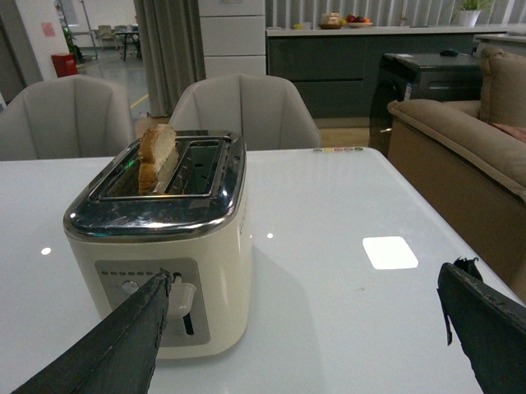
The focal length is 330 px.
**fingertips to the cream toaster @ column 160, row 246 under 0.09m?
(A) Yes
(B) No**
(B) No

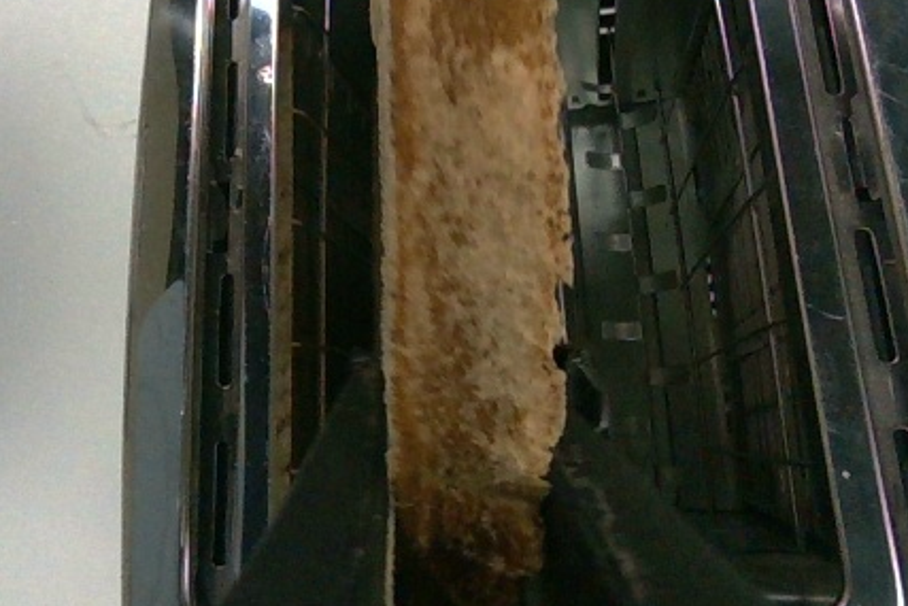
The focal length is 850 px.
**fingertips to the bread @ column 464, row 152 under 0.044m?
(A) No
(B) Yes**
(B) Yes

